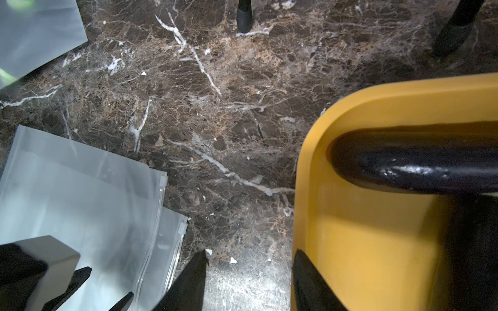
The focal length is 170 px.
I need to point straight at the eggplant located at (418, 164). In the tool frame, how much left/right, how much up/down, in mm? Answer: 111 to the right; 35 up
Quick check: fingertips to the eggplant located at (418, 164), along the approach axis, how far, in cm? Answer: 3.9
